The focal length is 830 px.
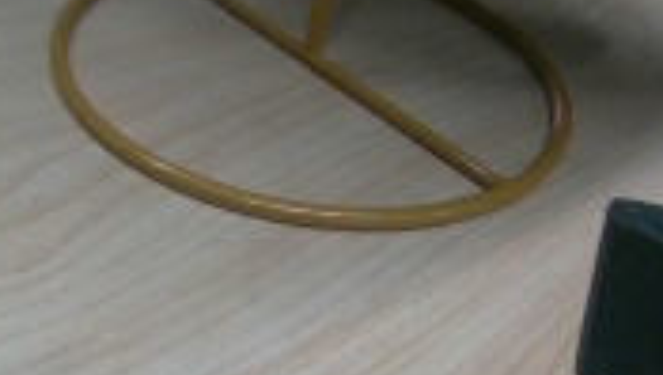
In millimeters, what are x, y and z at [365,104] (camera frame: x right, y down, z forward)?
(9, -25, 258)

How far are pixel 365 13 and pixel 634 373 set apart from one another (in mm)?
231

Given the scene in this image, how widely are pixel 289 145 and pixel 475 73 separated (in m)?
0.083

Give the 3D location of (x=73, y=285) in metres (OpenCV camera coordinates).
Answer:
(-0.057, 0.022, 0.176)

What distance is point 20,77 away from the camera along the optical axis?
0.235m

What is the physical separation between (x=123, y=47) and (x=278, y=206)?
88mm

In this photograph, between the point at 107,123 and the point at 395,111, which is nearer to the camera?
the point at 107,123

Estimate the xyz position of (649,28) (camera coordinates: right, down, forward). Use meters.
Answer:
(0.116, -0.059, 0.337)

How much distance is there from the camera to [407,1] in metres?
0.322

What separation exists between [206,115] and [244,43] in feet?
0.152

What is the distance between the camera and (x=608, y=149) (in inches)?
10.39

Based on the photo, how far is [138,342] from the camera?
0.168 metres

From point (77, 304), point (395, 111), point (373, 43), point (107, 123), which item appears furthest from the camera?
point (373, 43)

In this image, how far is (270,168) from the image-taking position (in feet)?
0.733

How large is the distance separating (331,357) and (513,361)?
4.0cm

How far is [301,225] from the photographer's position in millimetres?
209

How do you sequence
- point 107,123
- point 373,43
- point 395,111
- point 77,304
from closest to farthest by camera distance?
1. point 77,304
2. point 107,123
3. point 395,111
4. point 373,43

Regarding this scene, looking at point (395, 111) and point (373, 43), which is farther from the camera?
point (373, 43)

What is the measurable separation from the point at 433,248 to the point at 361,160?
3.6 centimetres

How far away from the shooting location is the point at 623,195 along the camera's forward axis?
0.807ft

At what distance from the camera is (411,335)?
0.187m

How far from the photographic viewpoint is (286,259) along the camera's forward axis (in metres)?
0.197

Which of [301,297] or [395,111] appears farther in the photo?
[395,111]
